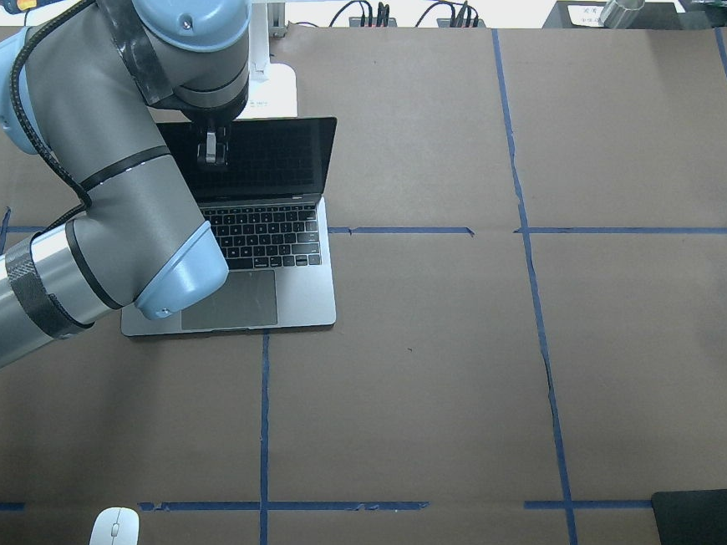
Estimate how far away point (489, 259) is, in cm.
88.7
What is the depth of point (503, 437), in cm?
79.1
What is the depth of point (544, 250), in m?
0.891
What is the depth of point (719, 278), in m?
0.876
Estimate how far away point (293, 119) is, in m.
0.926
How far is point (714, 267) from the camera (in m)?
0.887
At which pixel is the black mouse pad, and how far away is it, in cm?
(724, 543), 74.4 cm
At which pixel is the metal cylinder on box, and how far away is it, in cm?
(616, 13), 107.6 cm
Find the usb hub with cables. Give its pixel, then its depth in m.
(382, 10), 1.134 m
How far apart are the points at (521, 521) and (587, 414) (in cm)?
17.5
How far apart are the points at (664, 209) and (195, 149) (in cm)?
74.4
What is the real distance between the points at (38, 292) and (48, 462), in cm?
44.5
